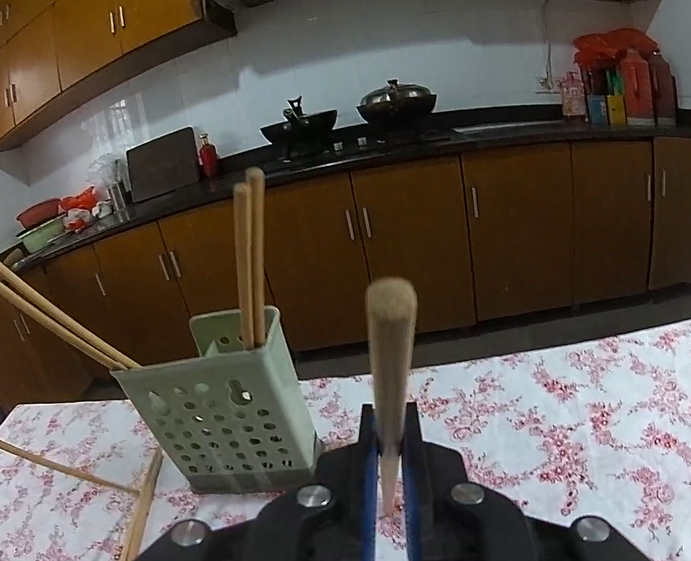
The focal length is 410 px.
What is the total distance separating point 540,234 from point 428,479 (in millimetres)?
1503

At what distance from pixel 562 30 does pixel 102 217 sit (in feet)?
8.498

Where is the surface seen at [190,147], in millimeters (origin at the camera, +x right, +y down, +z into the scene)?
(-793, -683, 1882)

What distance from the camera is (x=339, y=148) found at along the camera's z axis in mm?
1506

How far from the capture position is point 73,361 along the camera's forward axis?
1.712 m

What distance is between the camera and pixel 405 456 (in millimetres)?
91

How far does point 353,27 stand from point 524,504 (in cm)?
197.2

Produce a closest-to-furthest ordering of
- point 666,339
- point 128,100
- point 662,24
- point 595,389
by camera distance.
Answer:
point 595,389, point 666,339, point 662,24, point 128,100

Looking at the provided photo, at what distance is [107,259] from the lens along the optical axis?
5.075ft

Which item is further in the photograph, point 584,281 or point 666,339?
point 584,281

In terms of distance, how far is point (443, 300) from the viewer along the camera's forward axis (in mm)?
1531

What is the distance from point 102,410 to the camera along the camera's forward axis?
473mm

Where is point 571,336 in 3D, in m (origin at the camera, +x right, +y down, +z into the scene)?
(0.890, 0.210, 1.415)

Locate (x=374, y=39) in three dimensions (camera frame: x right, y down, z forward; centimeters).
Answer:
(10.5, -113.9, 167.4)

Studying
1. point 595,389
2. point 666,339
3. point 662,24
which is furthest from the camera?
point 662,24

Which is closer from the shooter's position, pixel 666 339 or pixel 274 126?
pixel 666 339

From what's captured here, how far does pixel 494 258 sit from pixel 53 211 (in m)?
2.319

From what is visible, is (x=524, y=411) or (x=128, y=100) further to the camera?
(x=128, y=100)

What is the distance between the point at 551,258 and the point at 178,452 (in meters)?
1.474

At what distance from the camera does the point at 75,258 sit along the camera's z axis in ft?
5.112

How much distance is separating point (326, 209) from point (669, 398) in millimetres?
1251

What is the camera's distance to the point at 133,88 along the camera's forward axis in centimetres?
182.4

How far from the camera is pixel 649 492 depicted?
0.211 metres
